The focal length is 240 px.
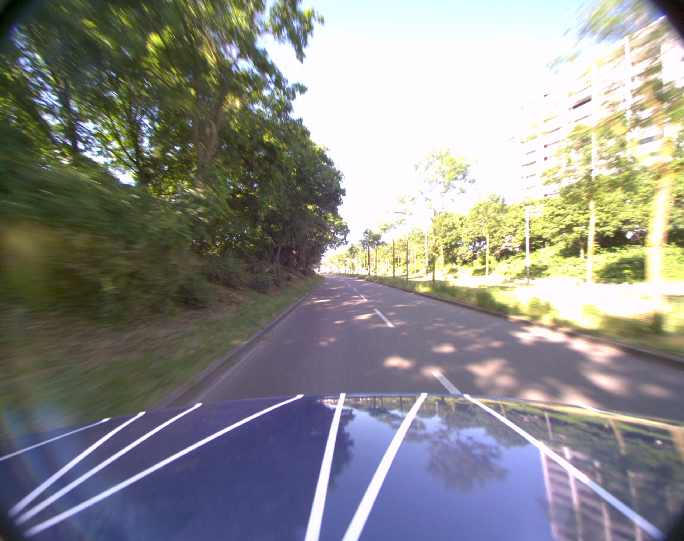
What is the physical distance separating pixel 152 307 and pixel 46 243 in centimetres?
174

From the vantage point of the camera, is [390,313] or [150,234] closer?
[150,234]

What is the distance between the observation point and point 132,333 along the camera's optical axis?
4636 millimetres

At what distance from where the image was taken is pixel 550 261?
29.5 meters

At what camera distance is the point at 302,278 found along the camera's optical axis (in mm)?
27268

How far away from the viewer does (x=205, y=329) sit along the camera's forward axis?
5610 mm

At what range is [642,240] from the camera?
1070 inches

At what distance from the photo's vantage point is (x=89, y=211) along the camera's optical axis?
4044mm

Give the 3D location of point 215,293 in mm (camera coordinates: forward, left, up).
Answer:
(8681, 4609, -743)

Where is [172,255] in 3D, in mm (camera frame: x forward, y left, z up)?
(4784, 3396, 350)

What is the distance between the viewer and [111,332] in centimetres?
434

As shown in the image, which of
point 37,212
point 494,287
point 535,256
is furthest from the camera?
point 535,256

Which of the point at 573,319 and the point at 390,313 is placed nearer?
the point at 573,319

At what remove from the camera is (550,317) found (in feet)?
20.6

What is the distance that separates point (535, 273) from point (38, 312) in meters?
38.8

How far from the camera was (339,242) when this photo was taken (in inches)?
1667

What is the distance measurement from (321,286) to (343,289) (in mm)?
5316

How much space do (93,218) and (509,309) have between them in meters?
9.84

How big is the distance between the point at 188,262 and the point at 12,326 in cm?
315

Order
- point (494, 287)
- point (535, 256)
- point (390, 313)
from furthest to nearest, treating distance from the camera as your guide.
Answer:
point (535, 256) > point (494, 287) > point (390, 313)

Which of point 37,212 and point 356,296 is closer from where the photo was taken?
point 37,212

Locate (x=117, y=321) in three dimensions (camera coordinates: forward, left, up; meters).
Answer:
(4.27, 4.01, -0.86)

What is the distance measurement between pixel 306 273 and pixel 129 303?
28119 mm
